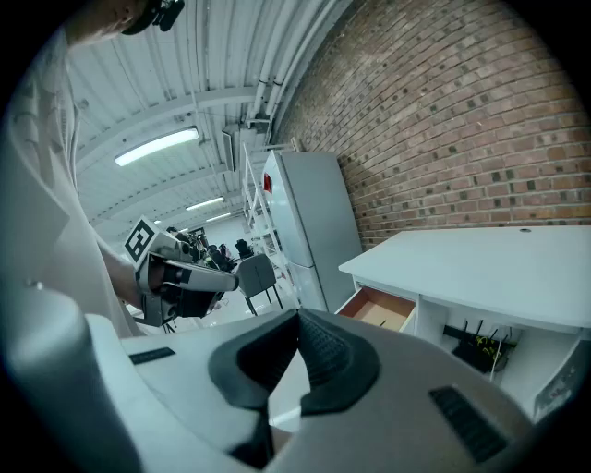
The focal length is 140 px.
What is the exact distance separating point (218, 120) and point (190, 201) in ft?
10.622

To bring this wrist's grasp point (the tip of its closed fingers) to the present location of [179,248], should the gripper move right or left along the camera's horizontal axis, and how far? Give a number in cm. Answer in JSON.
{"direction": "left", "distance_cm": 19.2}

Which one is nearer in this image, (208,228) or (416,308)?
(416,308)

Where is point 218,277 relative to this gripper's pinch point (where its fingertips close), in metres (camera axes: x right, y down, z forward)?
(-0.098, 0.000, 0.063)

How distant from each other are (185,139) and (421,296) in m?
2.615

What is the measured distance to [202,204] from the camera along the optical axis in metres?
3.842

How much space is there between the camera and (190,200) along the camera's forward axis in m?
3.849

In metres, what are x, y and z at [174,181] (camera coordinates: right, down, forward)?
(-2.937, -1.366, 2.610)

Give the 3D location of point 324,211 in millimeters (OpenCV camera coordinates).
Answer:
(208, -205, 1039)

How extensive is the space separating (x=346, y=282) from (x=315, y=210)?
2.150 ft

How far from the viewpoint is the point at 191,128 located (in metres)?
1.242

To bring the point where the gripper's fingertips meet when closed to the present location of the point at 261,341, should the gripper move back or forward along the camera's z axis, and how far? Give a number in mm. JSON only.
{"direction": "back", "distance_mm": 42}

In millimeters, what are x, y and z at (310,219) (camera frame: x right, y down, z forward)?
(98, -134, 988)

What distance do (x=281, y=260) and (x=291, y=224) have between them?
592 mm

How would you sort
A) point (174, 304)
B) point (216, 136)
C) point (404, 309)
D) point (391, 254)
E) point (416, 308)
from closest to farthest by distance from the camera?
point (174, 304)
point (416, 308)
point (404, 309)
point (391, 254)
point (216, 136)

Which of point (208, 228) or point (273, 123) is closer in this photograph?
point (273, 123)

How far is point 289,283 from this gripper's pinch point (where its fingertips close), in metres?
1.452

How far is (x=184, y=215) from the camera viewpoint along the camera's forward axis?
384.4 cm

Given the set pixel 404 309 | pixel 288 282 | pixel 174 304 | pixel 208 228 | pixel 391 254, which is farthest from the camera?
pixel 208 228

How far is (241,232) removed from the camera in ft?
14.120

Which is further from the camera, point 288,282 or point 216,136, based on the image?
point 216,136

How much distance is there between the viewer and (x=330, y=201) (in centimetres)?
106.2

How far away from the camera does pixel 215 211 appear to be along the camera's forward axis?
4.110 meters

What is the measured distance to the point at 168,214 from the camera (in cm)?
367.7

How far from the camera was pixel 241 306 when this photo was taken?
7.304 feet

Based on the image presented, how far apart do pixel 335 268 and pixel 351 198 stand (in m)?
0.646

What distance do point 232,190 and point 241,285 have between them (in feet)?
12.749
